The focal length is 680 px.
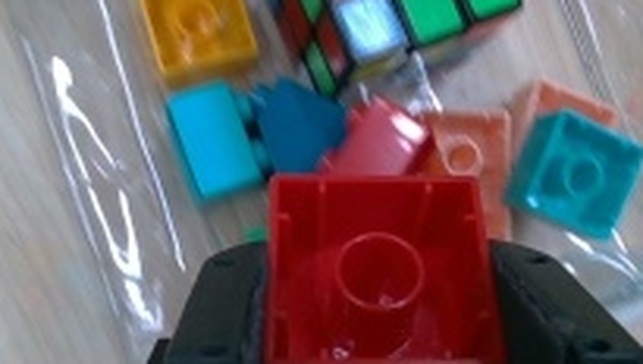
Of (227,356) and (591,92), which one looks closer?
(227,356)

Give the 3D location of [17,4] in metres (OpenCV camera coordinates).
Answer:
(-0.101, -0.059, 0.233)

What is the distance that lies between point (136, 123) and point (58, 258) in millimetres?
52

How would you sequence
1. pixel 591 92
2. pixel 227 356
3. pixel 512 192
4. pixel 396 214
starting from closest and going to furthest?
pixel 227 356, pixel 396 214, pixel 512 192, pixel 591 92

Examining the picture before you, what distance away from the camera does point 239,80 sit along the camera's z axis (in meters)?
0.239

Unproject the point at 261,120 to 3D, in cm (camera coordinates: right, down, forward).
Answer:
(-1.8, -1.8, 20.9)

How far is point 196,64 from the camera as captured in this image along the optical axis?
0.217m

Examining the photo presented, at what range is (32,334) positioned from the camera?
0.217 m

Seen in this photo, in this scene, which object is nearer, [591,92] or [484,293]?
[484,293]

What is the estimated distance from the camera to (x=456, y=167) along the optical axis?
0.225m

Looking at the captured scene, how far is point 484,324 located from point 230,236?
0.503 ft

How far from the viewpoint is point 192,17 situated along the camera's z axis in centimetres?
22.3

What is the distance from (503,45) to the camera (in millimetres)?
260

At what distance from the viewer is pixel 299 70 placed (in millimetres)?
234

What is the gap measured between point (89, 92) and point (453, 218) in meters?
0.162

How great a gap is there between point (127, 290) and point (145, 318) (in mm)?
11

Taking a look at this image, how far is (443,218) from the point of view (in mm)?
110

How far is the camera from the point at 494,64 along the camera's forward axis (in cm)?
25.8

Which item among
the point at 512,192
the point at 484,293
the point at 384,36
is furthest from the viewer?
the point at 512,192

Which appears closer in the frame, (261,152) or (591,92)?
(261,152)

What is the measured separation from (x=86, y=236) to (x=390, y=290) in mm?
150

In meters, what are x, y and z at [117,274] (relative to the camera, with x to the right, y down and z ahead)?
(-0.068, 0.031, 0.224)

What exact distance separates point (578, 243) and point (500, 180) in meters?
0.051
